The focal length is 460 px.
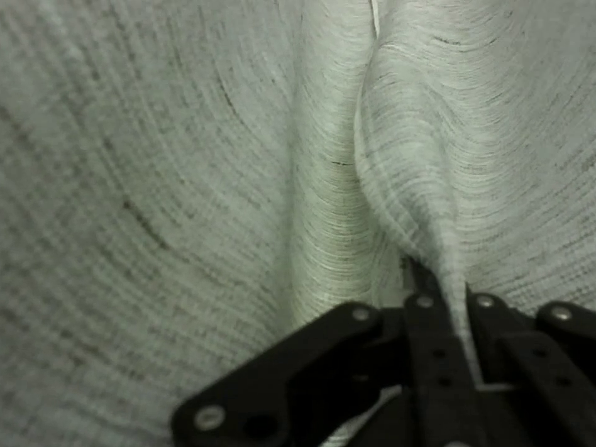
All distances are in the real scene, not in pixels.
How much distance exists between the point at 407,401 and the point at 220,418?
0.036 metres

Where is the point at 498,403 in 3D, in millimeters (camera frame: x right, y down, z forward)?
(40, 36, 89)

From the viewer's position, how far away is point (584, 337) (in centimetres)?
10.5

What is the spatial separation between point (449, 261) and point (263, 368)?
0.068 m

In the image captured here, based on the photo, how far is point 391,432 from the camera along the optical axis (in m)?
0.084

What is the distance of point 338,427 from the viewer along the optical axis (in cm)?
11.3

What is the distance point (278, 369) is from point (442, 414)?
37mm

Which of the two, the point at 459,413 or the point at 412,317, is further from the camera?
the point at 412,317

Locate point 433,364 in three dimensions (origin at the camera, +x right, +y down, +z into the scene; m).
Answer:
(0.028, 0.029, 0.092)

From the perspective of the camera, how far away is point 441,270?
0.453 feet

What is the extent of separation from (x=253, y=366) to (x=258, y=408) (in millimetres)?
13

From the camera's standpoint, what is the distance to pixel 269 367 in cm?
10.1

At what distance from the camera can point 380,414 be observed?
8.9 centimetres

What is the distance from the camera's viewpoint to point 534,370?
0.088 m

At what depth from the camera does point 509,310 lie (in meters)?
0.120

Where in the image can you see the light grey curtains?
[401,148]
